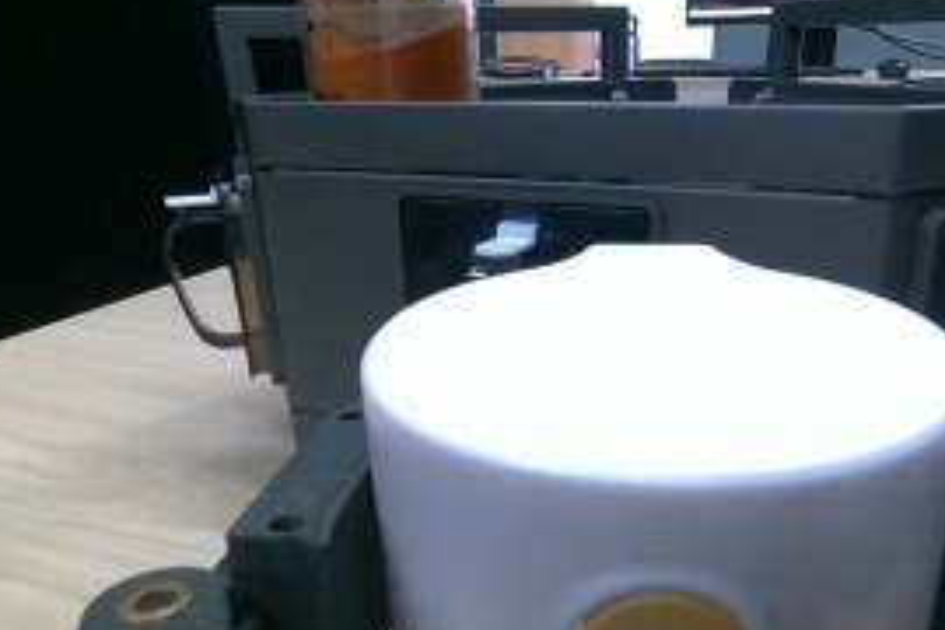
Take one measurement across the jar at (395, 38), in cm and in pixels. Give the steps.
Real size ≈ 5.9 cm
Endpoints: (309, 38), (470, 38)
Size in pixels = 470 - 309 = 161 px
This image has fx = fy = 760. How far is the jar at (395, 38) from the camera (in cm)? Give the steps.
Depth = focal length · real size / size in pixels = 760 · 5.9 / 161 = 27.9 cm
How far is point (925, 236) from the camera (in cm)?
19.3
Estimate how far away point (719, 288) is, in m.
0.09
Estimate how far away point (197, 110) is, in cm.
155.3
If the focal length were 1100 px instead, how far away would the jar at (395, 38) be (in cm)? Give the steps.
Depth = focal length · real size / size in pixels = 1100 · 5.9 / 161 = 40.3 cm
